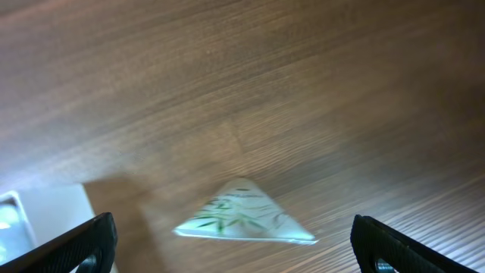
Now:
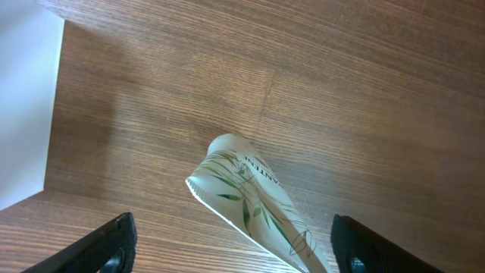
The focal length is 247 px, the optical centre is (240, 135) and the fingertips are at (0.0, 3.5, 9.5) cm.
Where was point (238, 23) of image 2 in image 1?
[187, 106]
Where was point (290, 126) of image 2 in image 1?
[269, 145]
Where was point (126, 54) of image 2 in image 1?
[130, 178]
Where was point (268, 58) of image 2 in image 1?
[222, 113]
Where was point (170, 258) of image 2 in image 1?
out of view
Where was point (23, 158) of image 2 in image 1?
out of view
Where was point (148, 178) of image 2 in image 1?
[198, 252]
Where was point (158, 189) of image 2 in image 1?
[209, 255]
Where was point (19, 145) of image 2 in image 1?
out of view
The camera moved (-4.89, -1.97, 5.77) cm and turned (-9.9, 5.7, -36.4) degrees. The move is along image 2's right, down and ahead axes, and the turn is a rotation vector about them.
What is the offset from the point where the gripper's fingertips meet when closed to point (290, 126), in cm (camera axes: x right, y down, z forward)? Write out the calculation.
In image 1: (269, 145)
Lens distortion: small
Without the rotation = (269, 145) rotated by (9.9, -5.7, 36.4) degrees = (247, 113)
Parallax in x = 247 - 290 = -43 px
Pixels from centre = 247 - 240 = 7 px
Depth = (focal length * move right - pixels from centre * move ahead) / parallax = (247 * (-4.89) - 7 * 5.77) / (-43) = (-1207.83 - 40.39) / (-43) = -1248.22 / (-43) = 29.0 cm
Right of the camera = (x - centre x) * depth / focal length = (290 - 240) * 29.0 / 247 = 5.9 cm
Down from the camera = (y - centre y) * depth / focal length = (126 - 135) * 29.0 / 247 = -1.1 cm
From the fingertips = (right, down, depth) - fingertips = (5.9, -1.1, 29.0) - (0.0, 3.5, 9.5) = (5.9, -4.6, 19.5) cm
Is that point where the fingertips would close? no
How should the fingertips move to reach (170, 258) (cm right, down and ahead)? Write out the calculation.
In image 1: out of view, so can't triangulate
Depth by eye ~ 29.1 cm
Right of the camera = (x - centre x) * depth / focal length = (170 - 240) * 29.1 / 247 = -8.2 cm
Down from the camera = (y - centre y) * depth / focal length = (258 - 135) * 29.1 / 247 = 14.5 cm
From the fingertips = (right, down, depth) - fingertips = (-8.2, 14.5, 29.1) - (0.0, 3.5, 9.5) = (-8.2, 11.0, 19.6) cm
Is that point where the fingertips would close? no
